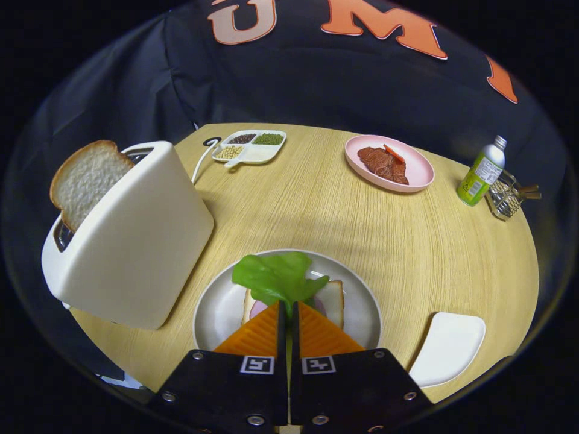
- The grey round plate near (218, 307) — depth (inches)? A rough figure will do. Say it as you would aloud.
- seven inches
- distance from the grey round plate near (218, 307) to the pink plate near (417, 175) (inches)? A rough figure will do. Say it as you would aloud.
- eighteen inches
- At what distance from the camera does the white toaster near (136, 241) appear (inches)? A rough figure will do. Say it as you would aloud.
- five inches
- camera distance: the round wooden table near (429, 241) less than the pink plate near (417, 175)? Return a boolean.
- true
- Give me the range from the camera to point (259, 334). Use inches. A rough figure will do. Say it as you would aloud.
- four inches
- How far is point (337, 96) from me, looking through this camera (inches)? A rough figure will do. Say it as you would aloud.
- nineteen inches
